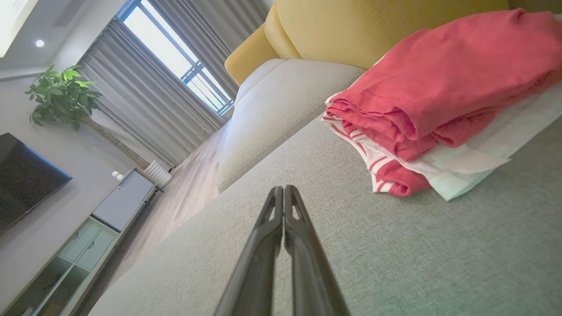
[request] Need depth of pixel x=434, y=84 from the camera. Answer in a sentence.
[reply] By my estimate, pixel x=434, y=84 is 0.15 metres from the camera.
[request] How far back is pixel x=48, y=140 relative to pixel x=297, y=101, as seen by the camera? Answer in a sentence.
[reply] The camera's distance to pixel x=48, y=140 is greater than its distance to pixel x=297, y=101 by 1.74 metres.
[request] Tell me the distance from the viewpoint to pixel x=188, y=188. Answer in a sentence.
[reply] Along the camera's viewing axis, pixel x=188, y=188 is 2.25 metres out.
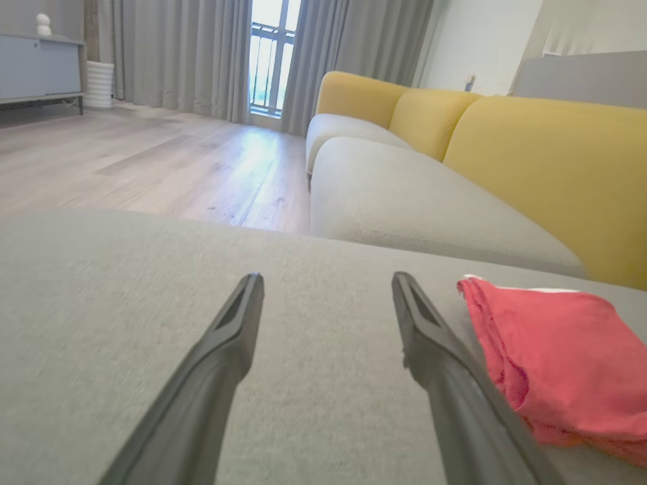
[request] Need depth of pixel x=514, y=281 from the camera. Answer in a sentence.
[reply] By my estimate, pixel x=514, y=281 is 0.43 metres from the camera.
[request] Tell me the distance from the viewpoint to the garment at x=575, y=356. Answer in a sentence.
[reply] Along the camera's viewing axis, the garment at x=575, y=356 is 0.22 metres out.
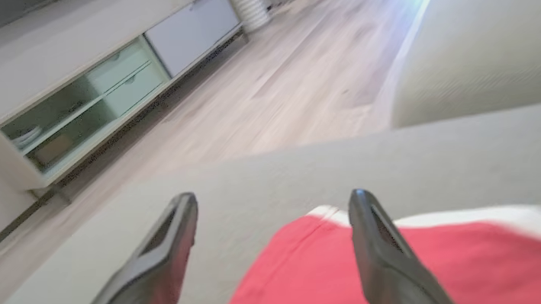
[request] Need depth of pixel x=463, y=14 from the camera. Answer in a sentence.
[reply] By my estimate, pixel x=463, y=14 is 0.55 metres from the camera.
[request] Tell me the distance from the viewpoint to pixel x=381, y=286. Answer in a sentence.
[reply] Along the camera's viewing axis, pixel x=381, y=286 is 0.08 metres out.
